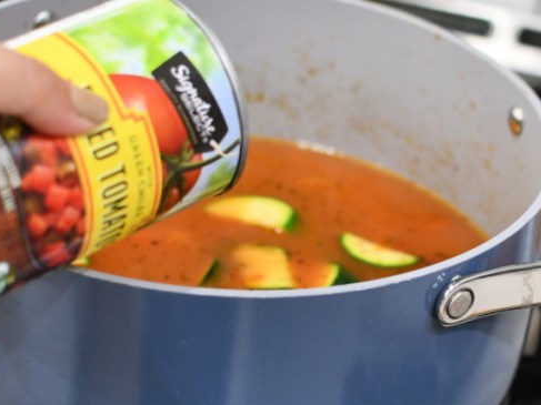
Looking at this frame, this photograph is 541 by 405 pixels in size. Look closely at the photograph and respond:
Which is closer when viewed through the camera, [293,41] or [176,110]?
[176,110]

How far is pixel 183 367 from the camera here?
509 mm

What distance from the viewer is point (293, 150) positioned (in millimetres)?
882

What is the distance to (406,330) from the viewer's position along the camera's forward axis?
53 centimetres

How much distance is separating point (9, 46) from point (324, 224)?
0.35 metres

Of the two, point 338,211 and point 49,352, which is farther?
point 338,211

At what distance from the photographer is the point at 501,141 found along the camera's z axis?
2.44 feet

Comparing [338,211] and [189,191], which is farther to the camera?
[338,211]

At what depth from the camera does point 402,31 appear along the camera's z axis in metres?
0.77

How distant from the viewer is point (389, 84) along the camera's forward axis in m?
0.81

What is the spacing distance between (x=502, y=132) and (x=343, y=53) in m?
0.13

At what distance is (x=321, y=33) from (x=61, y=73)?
33 cm

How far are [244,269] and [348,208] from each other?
0.42 feet

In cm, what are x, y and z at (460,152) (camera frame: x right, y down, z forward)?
(13, -3, 80)

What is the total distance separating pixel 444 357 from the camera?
554 millimetres

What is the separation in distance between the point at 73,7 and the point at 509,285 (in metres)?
0.34

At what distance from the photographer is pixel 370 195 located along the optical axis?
2.79ft

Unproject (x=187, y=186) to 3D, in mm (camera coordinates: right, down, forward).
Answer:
(-37, -7, 527)

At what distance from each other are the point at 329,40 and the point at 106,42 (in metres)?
0.31

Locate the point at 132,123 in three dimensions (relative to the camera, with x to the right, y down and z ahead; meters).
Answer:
(-0.06, -0.03, 0.49)

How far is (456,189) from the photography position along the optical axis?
0.82 m
